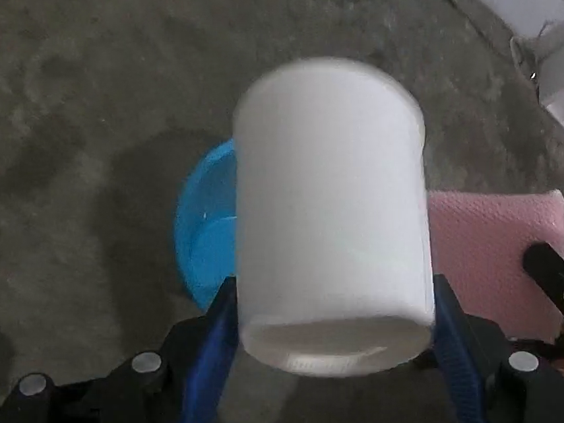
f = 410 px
Please work out how wide the white paper cup is.
approximately 2.0 in
what depth is the white paper cup at
approximately 3.6 in
